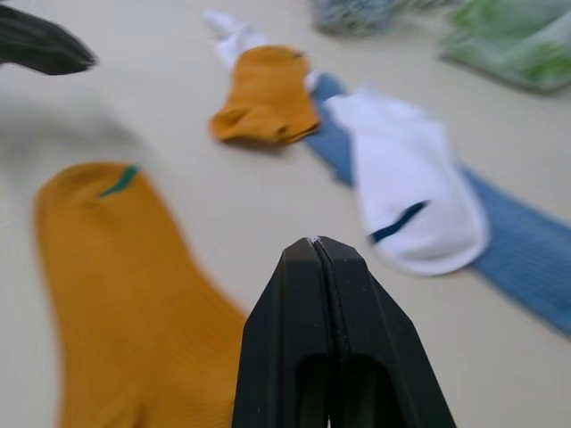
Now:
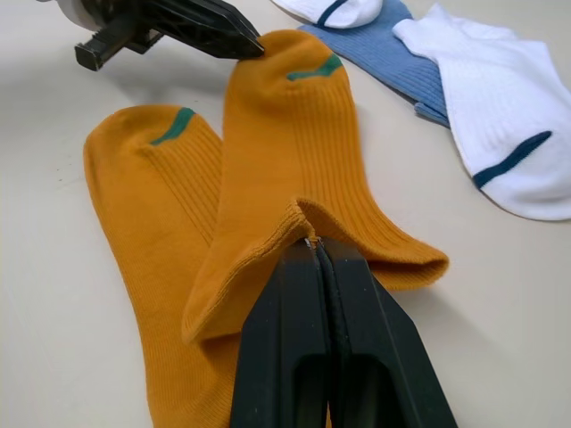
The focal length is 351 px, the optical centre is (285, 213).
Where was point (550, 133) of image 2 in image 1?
[431, 201]
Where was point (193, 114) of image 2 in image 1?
[137, 171]
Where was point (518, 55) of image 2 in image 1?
[420, 133]
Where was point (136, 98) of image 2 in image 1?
[92, 153]
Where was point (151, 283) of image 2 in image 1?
[78, 323]
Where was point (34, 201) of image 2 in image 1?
out of view
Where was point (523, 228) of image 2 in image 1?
[405, 280]
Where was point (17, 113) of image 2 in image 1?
out of view
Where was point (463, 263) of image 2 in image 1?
hidden
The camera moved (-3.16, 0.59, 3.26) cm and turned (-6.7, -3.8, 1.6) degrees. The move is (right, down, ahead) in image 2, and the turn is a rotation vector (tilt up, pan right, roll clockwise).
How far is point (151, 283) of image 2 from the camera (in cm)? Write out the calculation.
Match in image 1: (78, 323)
Lens distortion: small
Corrected for the turn = (78, 323) rotated by (6.7, 3.8, -1.6) degrees = (116, 281)
Shift in x = 116 - 151 = -35 px
Pixels from centre = 116 - 285 = -169 px
Depth = (focal length × move right - pixels from centre × move ahead) / shift = (351 × (-3.16) - (-169) × 3.26) / (-35) = (-1109.16 - (-550.94)) / (-35) = -558.22 / (-35) = 15.9 cm
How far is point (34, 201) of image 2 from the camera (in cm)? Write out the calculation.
Match in image 1: out of view, so can't triangulate
Estimated depth ≈ 19.2 cm
